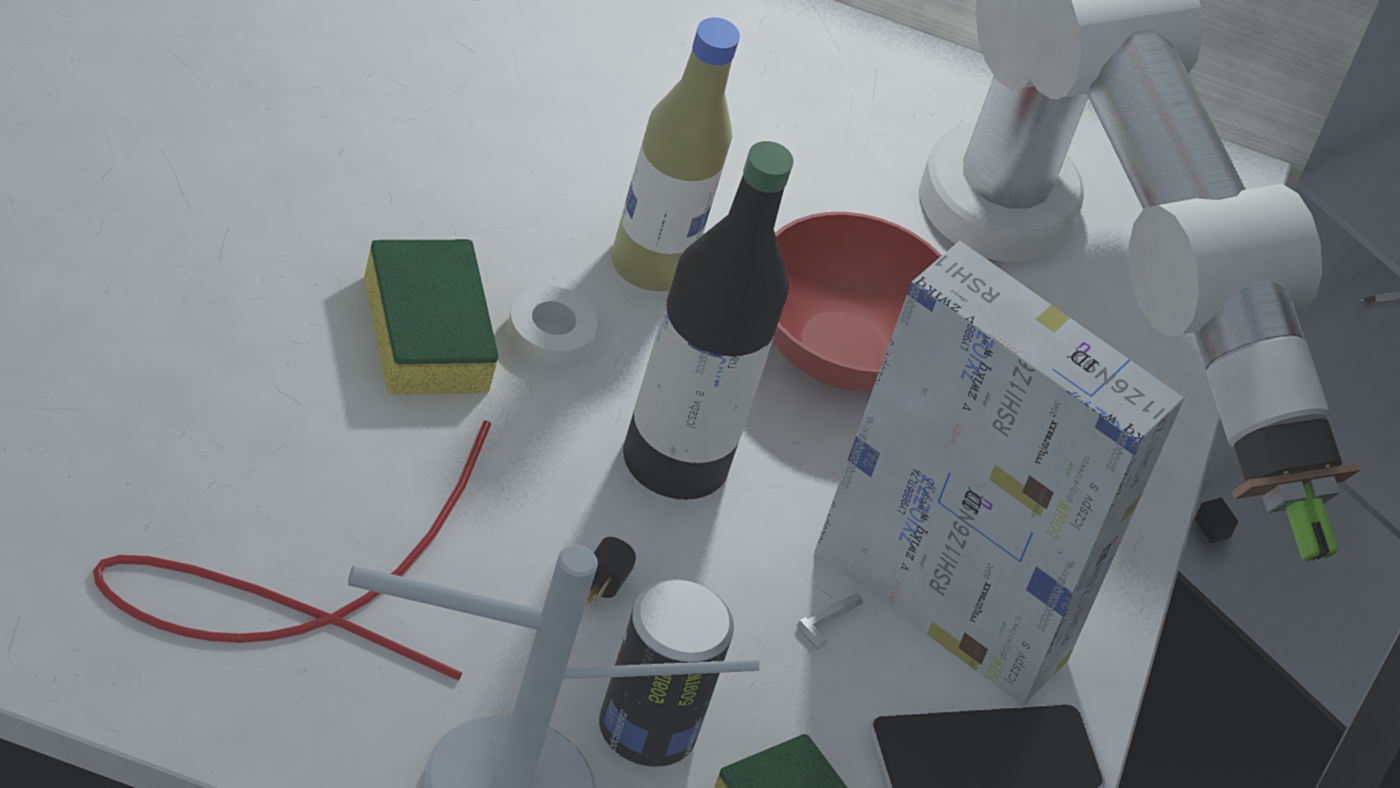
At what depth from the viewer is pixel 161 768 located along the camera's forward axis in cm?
271.2

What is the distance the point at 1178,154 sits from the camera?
2.93m

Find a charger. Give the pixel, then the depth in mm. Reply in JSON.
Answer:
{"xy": [611, 567], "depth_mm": 2856}

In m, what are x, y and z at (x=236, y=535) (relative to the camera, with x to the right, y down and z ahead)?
(-0.308, 0.094, 2.849)

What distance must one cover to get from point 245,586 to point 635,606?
273mm

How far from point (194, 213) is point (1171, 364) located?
71.9cm

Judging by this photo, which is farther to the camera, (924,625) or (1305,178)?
(1305,178)

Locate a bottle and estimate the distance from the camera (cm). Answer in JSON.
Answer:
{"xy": [678, 164], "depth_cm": 298.2}

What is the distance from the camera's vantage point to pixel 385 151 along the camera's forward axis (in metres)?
3.11

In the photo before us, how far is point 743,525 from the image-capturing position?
294.8 centimetres

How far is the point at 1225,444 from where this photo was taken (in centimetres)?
422.4

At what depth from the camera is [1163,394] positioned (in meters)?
2.72

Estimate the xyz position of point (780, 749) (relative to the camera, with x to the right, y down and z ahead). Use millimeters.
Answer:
(53, 232, 2794)

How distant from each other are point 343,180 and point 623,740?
531mm

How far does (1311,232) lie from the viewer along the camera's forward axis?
2913 mm

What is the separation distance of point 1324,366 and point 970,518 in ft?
4.29

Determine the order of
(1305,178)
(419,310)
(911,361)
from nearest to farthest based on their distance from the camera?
(911,361), (419,310), (1305,178)

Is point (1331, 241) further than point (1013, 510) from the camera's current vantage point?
Yes

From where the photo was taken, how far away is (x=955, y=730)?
285.6 cm
